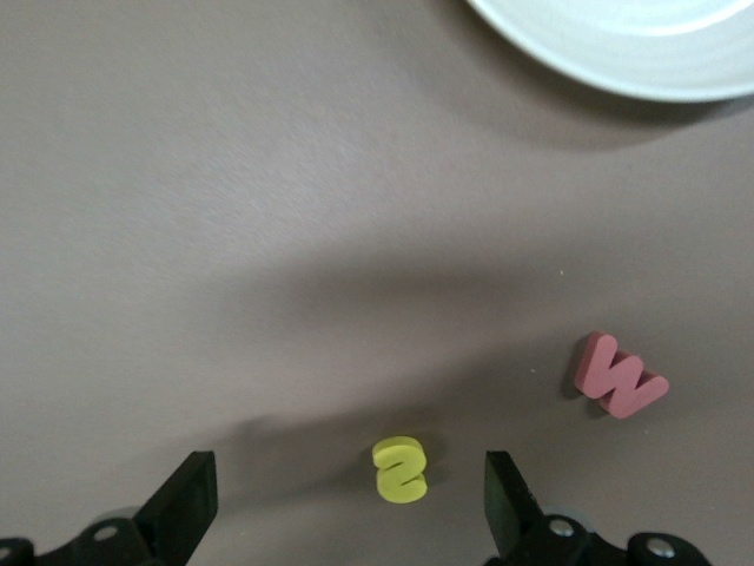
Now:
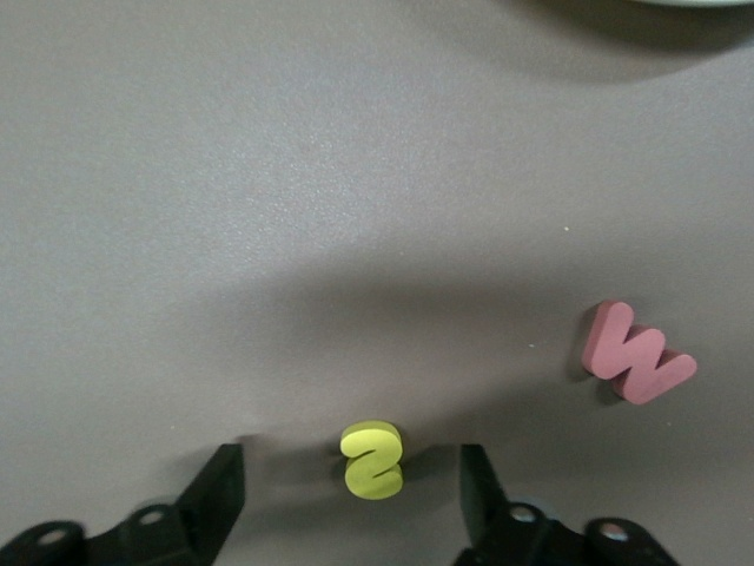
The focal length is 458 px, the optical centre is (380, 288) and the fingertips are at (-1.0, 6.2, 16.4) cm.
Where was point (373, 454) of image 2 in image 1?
[402, 466]
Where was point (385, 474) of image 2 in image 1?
[412, 482]
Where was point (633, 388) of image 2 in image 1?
[617, 405]
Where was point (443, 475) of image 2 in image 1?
[461, 479]
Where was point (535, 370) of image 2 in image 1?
[536, 390]
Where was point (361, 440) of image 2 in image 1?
[391, 454]
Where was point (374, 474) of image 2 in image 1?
[402, 482]
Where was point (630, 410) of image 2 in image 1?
[615, 423]
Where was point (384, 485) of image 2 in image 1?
[410, 491]
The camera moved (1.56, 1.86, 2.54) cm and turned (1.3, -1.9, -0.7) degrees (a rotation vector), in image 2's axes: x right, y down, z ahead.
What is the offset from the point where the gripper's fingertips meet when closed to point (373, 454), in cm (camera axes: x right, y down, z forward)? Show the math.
Same point in image 1: (402, 466)
Lens distortion: small
Without the rotation = (402, 466) rotated by (-1.3, 1.9, 0.7) degrees = (415, 479)
Shift in x = 415 - 373 = 42 px
Pixels from centre = 415 - 380 = 35 px
Depth = (focal length * move right - pixels from centre * move ahead) / shift = (458 * 1.56 - 35 * 2.54) / 42 = (714.48 - 88.9) / 42 = 625.58 / 42 = 14.9 cm
Right of the camera = (x - centre x) * depth / focal length = (373 - 380) * 14.9 / 458 = -0.2 cm
Down from the camera = (y - centre y) * depth / focal length = (454 - 288) * 14.9 / 458 = 5.4 cm
Offset = (right, down, depth) - fingertips = (-0.2, 5.4, 14.9) - (-1.0, 6.2, 16.4) = (0.8, -0.8, -1.5) cm
Between the fingers? yes
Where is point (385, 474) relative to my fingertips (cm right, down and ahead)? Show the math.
Same point in image 1: (412, 482)
Lens distortion: small
Without the rotation = (412, 482) rotated by (-1.3, 1.9, 0.7) degrees = (425, 495)
Shift in x = 425 - 385 = 40 px
Pixels from centre = 425 - 380 = 45 px
Depth = (focal length * move right - pixels from centre * move ahead) / shift = (458 * 1.56 - 45 * 2.54) / 40 = (714.48 - 114.3) / 40 = 600.18 / 40 = 15.0 cm
Right of the camera = (x - centre x) * depth / focal length = (385 - 380) * 15.0 / 458 = 0.2 cm
Down from the camera = (y - centre y) * depth / focal length = (474 - 288) * 15.0 / 458 = 6.1 cm
Offset = (right, down, depth) - fingertips = (0.2, 6.1, 15.0) - (-1.0, 6.2, 16.4) = (1.2, -0.1, -1.4) cm
Between the fingers? yes
